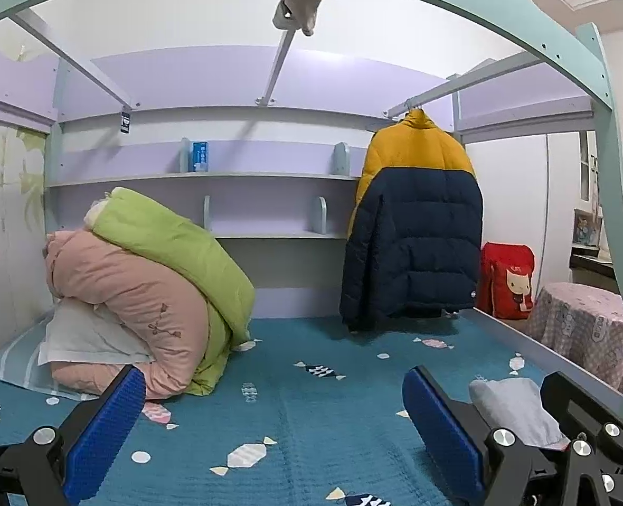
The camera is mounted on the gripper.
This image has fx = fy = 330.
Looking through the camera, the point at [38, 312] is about 99 centimeters away.
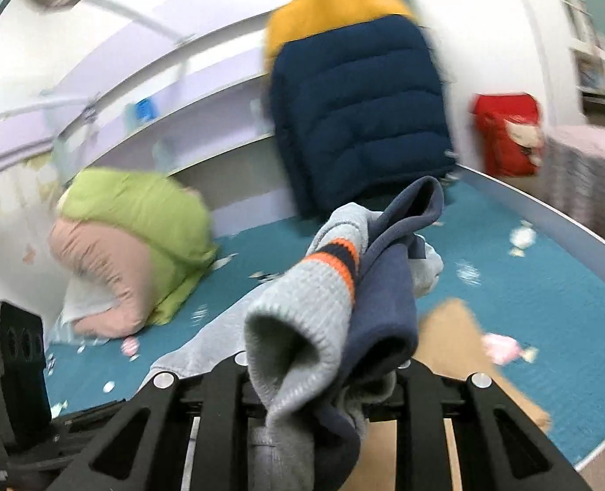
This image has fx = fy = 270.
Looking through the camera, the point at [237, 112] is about 102 centimeters away.
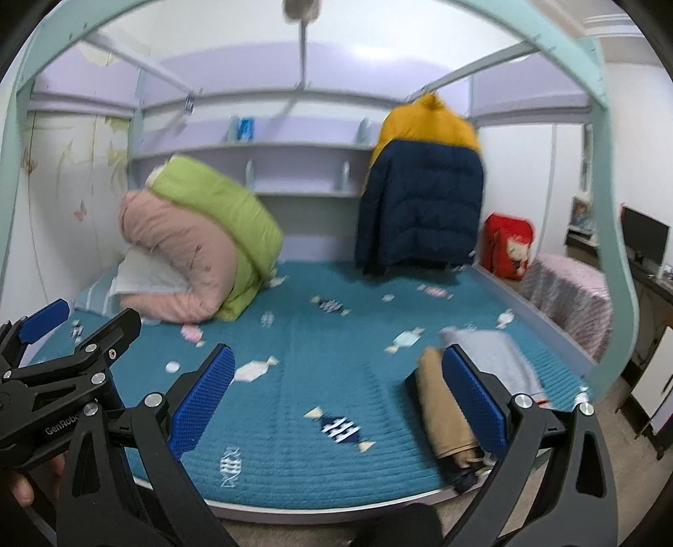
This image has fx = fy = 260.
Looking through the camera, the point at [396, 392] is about 60 centimeters away.
